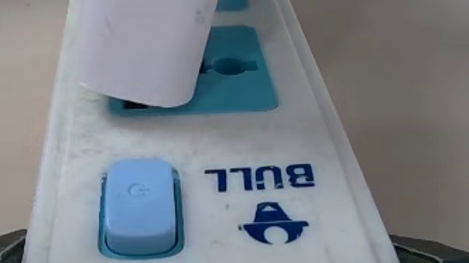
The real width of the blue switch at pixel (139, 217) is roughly 1 centimetre.
